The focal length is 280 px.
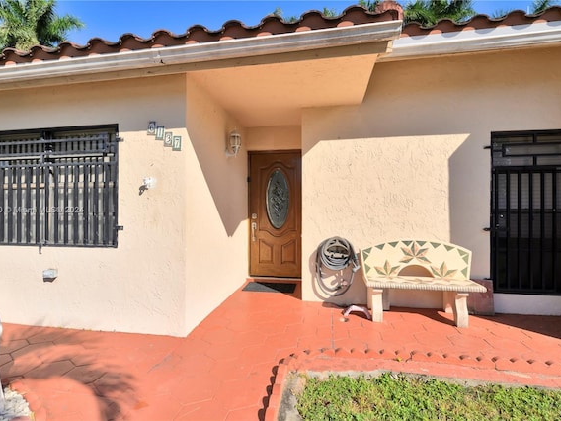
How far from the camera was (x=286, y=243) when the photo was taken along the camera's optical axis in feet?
21.4

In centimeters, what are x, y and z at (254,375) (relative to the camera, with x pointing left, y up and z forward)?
(27, -170, 292)

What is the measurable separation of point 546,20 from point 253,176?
17.2 ft

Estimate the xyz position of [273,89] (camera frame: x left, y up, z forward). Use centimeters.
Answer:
(11, 182, 426)

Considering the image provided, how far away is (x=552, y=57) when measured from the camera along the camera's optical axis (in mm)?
4406

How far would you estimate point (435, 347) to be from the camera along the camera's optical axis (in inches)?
137

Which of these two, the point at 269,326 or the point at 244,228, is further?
the point at 244,228

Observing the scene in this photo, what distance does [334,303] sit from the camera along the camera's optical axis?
16.3 feet

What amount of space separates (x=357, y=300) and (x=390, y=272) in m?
0.82

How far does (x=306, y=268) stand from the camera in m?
5.09

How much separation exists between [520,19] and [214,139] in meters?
4.45

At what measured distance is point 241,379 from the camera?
2.85 metres

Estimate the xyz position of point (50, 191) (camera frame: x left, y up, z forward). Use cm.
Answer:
(345, 29, 417)

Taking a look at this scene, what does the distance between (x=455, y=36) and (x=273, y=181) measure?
4.09 m

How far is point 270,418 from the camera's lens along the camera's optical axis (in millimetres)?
2248

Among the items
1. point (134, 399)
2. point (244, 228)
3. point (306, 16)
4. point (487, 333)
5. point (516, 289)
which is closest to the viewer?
point (134, 399)

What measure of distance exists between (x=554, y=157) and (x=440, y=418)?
14.6 ft

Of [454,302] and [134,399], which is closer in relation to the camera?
[134,399]

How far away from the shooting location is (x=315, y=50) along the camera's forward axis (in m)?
3.25

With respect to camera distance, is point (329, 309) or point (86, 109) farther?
point (329, 309)

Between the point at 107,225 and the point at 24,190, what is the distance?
1607 millimetres

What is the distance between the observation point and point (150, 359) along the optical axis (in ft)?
10.5

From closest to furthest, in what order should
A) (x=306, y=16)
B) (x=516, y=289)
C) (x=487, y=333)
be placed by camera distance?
(x=306, y=16), (x=487, y=333), (x=516, y=289)
